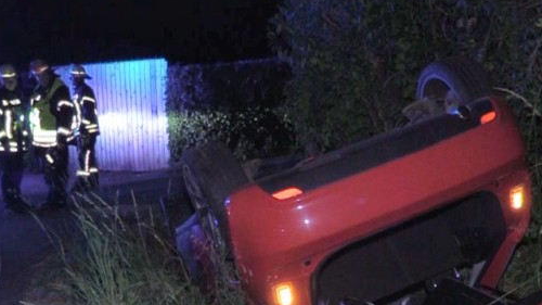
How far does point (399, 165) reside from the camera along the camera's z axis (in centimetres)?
432

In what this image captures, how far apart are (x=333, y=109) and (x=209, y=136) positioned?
25.3 ft

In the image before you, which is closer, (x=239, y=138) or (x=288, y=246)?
(x=288, y=246)

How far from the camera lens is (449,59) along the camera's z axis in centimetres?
547

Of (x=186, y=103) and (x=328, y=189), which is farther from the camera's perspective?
(x=186, y=103)

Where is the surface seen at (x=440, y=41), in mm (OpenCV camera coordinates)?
(1326, -864, 7158)

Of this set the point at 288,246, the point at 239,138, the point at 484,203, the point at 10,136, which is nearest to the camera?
the point at 288,246

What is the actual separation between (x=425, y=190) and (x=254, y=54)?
19.0m

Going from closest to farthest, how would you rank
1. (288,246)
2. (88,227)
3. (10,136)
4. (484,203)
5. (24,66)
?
(288,246) < (484,203) < (88,227) < (10,136) < (24,66)

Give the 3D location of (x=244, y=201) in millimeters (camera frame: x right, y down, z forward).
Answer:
(-124, 228, 4249)

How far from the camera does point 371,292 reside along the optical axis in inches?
199

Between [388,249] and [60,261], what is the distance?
3.51 m

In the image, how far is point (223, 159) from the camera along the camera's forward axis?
465 cm

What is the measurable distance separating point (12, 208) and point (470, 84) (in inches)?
325

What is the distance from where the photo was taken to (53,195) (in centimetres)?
1153

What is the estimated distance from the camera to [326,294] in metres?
5.00

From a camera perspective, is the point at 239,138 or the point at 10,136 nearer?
the point at 10,136

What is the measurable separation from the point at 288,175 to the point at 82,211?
7.99ft

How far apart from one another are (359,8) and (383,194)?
3528 millimetres

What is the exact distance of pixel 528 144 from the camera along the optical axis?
5.58m

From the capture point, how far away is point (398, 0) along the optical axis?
23.5 feet

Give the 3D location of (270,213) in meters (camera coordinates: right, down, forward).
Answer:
(0.00, 0.28, 4.20)

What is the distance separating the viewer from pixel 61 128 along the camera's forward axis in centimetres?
1124
